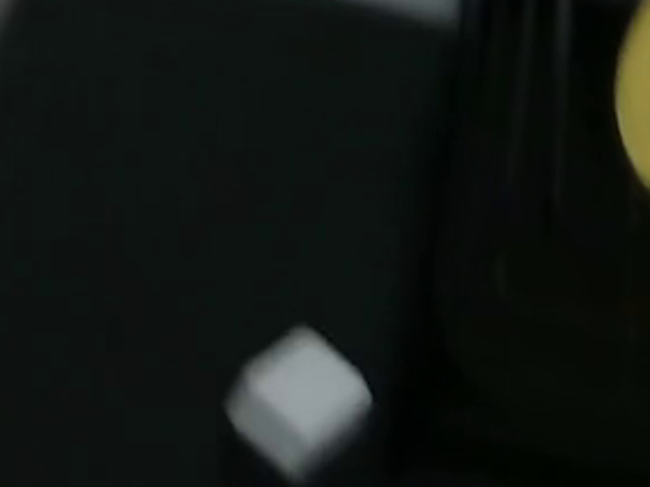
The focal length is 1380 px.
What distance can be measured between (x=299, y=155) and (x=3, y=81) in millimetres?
129

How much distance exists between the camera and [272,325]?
0.561 m

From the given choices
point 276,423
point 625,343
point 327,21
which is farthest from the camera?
point 327,21

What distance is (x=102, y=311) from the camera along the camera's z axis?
547 millimetres

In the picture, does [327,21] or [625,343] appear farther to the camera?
[327,21]

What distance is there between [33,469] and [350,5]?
32.6 cm

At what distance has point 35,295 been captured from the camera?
54.5 centimetres

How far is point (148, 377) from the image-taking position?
52.9cm

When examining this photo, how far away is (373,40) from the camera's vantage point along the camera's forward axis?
70.7cm

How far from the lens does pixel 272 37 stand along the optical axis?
0.689m

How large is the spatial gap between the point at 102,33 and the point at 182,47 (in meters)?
0.036

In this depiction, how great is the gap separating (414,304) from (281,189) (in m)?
0.081

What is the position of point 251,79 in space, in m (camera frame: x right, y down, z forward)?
(-0.034, -0.076, 0.664)

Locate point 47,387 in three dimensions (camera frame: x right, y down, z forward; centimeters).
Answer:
(-10.0, 5.3, 51.6)

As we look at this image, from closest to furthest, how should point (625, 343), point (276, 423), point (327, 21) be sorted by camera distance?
point (276, 423), point (625, 343), point (327, 21)

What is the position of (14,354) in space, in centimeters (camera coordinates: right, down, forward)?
(-11.3, 4.1, 52.3)

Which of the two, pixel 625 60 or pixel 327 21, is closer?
pixel 625 60

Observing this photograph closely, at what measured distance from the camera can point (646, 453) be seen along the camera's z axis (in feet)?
1.757

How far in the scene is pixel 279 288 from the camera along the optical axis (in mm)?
576

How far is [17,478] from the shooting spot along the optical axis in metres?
0.486

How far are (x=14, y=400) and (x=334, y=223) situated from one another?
16.6 centimetres

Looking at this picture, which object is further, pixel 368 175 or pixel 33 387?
pixel 368 175

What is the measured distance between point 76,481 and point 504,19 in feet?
1.094
